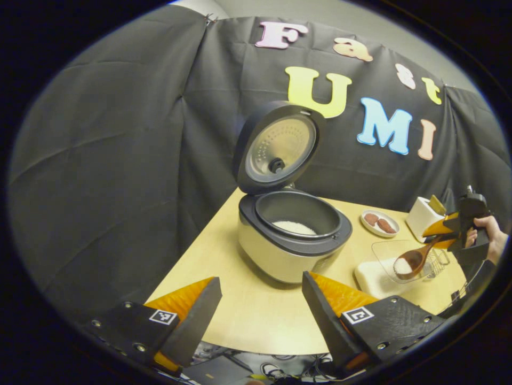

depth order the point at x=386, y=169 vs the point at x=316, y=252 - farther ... the point at x=386, y=169
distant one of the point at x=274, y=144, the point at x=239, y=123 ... the point at x=239, y=123
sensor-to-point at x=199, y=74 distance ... 697 mm
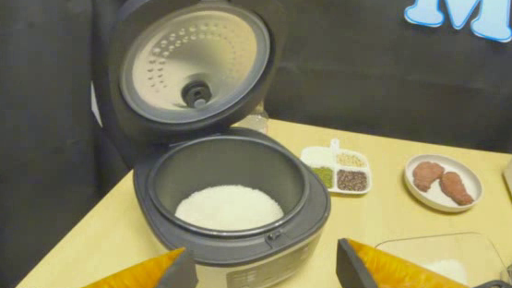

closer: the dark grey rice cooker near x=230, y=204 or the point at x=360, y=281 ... the point at x=360, y=281
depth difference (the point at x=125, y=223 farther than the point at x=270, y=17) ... 154 mm
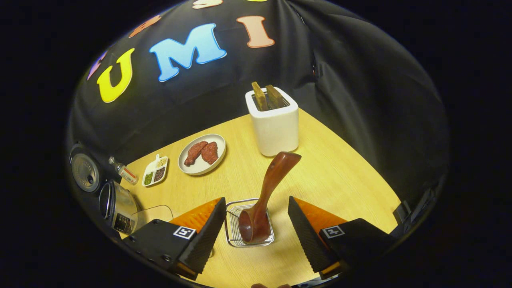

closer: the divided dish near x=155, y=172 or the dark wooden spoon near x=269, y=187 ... the dark wooden spoon
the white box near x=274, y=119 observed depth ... 283 mm
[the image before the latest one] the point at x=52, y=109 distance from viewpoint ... 749 mm
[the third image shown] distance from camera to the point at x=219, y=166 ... 398 mm
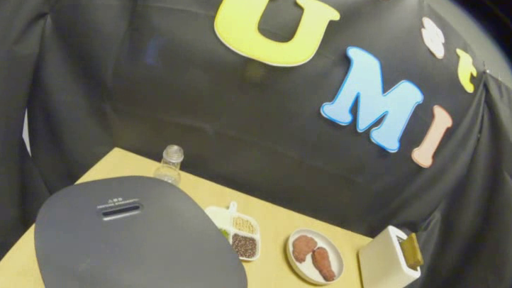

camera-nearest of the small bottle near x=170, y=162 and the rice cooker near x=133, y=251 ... the rice cooker
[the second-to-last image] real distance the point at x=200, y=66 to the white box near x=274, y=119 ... 513 mm
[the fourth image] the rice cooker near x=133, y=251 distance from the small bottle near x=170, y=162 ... 265 mm
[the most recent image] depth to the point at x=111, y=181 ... 261 mm
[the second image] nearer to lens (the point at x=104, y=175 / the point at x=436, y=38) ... the point at x=436, y=38
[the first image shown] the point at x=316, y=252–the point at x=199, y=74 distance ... 1055 mm
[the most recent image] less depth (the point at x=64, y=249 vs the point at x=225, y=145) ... the point at x=64, y=249
